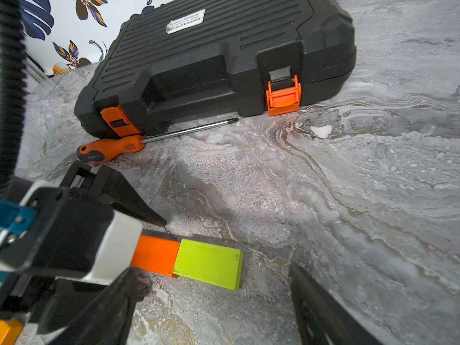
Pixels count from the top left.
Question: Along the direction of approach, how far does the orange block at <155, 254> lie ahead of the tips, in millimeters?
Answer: 73 mm

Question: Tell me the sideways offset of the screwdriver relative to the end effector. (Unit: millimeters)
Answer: 176 mm to the left

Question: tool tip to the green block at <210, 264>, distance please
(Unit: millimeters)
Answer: 80 mm

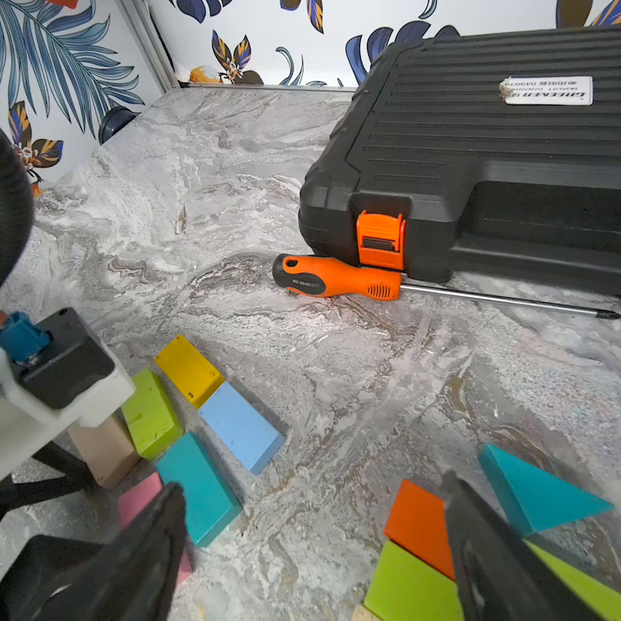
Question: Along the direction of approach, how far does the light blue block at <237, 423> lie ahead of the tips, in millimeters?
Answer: 118 mm

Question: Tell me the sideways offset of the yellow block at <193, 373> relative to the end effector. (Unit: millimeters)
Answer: 100 mm to the left

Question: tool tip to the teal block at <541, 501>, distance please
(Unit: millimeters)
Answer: 139 mm

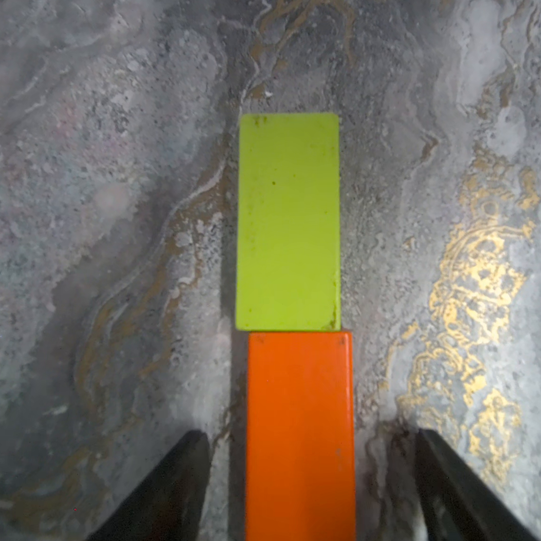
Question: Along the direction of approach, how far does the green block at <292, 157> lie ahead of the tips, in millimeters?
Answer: 32 mm

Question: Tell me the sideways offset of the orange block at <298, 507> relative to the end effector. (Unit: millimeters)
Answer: 4 mm to the left

